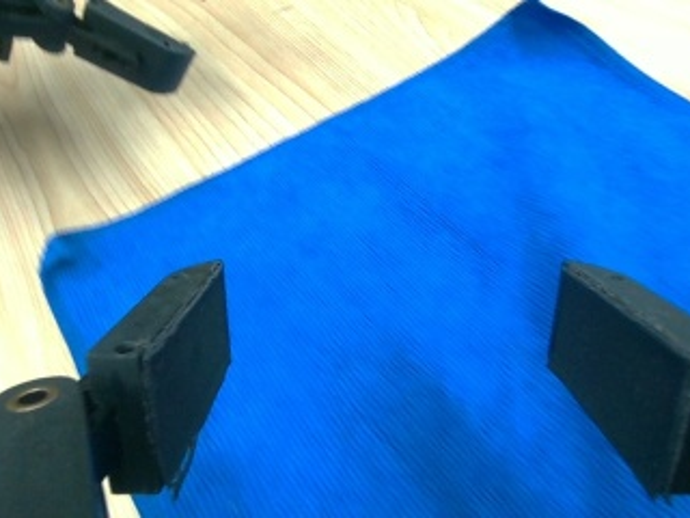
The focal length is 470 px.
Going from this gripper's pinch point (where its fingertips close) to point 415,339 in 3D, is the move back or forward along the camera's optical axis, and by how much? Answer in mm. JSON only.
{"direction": "forward", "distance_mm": 56}

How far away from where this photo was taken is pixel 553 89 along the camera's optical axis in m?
0.246

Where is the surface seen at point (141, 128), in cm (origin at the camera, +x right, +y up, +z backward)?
(-10.9, 7.0, -25.2)

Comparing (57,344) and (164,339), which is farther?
(57,344)

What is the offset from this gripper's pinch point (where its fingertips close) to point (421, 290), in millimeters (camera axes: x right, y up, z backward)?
(19, -3, -67)

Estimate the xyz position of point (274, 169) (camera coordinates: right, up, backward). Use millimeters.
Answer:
(-33, 43, -224)

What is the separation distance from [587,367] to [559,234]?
11.3 centimetres

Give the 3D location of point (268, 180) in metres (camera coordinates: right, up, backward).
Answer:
(-0.036, 0.037, -0.220)

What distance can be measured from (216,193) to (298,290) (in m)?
0.068

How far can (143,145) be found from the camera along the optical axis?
243 mm

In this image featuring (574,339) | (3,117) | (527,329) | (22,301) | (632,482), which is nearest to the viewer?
(574,339)

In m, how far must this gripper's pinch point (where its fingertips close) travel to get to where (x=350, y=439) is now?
0.063

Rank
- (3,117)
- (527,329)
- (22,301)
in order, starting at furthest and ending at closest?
(3,117) > (22,301) > (527,329)

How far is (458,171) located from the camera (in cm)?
21.4

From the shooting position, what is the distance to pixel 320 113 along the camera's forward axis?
25.0 centimetres

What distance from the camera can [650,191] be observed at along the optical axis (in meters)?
0.201

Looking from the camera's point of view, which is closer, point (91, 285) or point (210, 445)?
point (210, 445)

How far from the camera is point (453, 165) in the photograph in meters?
0.217

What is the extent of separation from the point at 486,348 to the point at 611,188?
99 mm

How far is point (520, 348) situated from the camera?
16.3 cm

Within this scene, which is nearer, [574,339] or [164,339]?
[164,339]

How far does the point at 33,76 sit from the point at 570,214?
1.035ft

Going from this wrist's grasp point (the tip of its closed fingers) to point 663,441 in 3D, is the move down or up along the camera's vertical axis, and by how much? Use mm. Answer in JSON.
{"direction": "down", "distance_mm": 19}

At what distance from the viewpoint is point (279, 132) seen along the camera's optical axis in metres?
0.242

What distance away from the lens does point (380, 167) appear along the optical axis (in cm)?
22.0

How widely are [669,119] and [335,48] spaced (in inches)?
7.29

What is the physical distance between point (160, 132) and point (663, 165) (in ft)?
0.808
